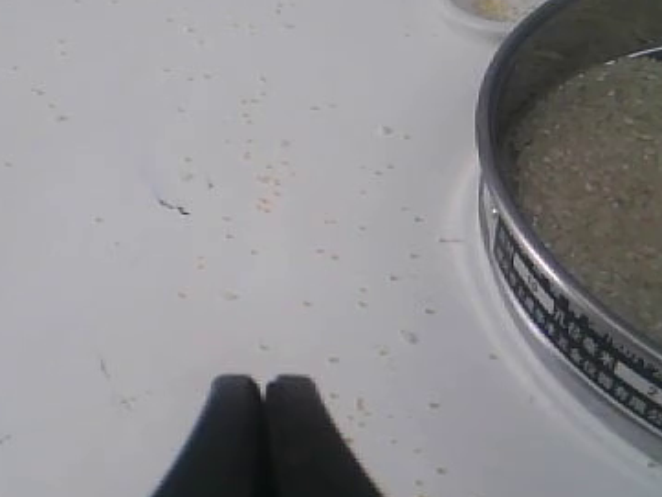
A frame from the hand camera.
Would the spot at pixel x=525, y=483 be farther from the viewpoint than the spot at pixel x=74, y=287? Write 1 for yes and 0 for no. -> 0
what is distance of the label plate at pixel x=591, y=349 to the camera
Answer in inches. -> About 9.7 inches
What's the z-distance of the spot at pixel x=13, y=408 from the camera? Answer in inches. -> About 10.4 inches
Tell me how far into the scene the spot at pixel x=413, y=41 sits, measured from the camera. Answer in inches. -> About 15.3 inches
What is the depth separation between the spot at pixel x=200, y=351 and the spot at pixel x=202, y=156, the farther of the two? Answer in inches. -> About 2.4 inches
